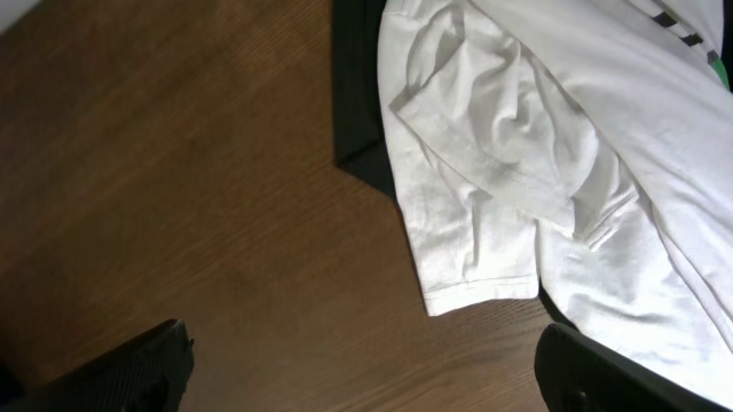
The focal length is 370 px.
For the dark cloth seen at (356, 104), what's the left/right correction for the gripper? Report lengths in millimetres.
left 6
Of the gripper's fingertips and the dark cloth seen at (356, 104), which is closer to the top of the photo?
the dark cloth seen at (356, 104)
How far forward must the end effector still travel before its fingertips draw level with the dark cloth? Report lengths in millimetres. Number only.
206
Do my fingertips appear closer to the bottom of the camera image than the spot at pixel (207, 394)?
no
